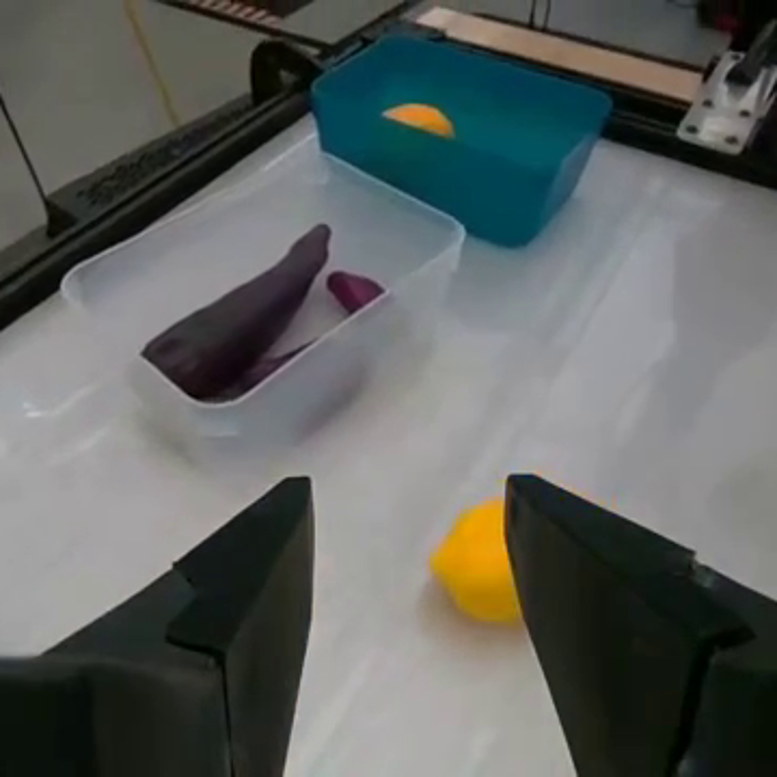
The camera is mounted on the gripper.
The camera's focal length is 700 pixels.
(1) A lid slides in horizontally and hides the purple eggplant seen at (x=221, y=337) only after hiding the yellow fruit seen at (x=471, y=568). From which side of the image does it enter: right or left? Return JSON.
Solution: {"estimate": "right"}
(2) If the gripper drifted off the yellow fruit seen at (x=471, y=568) and ended up over the purple eggplant, which way did it drift, left or right? Return JSON.
Solution: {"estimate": "left"}
